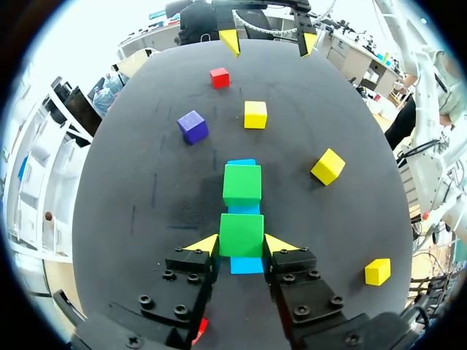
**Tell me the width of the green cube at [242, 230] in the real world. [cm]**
Approximately 2.9cm.

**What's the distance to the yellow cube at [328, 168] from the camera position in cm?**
Close to 16.2cm.

